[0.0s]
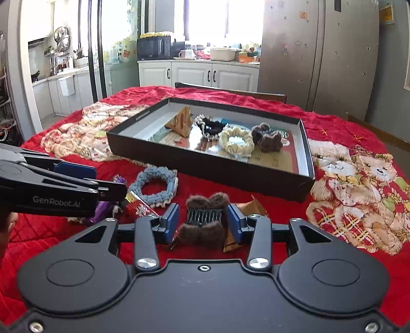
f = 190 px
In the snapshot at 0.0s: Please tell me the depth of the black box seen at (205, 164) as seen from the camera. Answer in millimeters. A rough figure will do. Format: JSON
{"estimate_mm": 244}
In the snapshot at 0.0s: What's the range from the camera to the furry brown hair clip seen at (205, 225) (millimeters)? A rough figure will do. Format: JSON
{"estimate_mm": 138}
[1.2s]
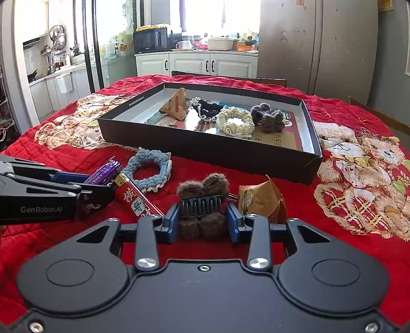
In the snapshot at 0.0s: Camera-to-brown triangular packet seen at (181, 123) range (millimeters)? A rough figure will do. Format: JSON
{"estimate_mm": 345}
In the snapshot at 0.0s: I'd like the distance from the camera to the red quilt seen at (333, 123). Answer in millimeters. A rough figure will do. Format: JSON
{"estimate_mm": 472}
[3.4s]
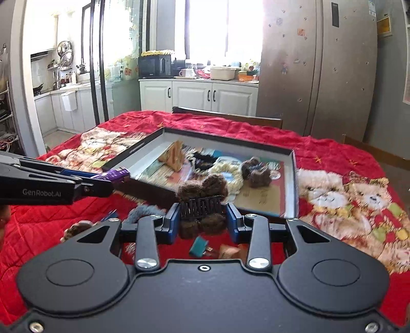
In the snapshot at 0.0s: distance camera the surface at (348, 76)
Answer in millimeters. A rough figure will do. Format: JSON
{"estimate_mm": 965}
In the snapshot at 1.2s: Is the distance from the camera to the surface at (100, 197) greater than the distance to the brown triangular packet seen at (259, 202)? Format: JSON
{"estimate": true}
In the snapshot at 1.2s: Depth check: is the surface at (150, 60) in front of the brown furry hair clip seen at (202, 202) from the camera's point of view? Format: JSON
{"estimate": false}
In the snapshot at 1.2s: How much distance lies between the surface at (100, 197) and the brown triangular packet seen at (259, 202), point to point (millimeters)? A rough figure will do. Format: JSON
{"estimate_mm": 145}
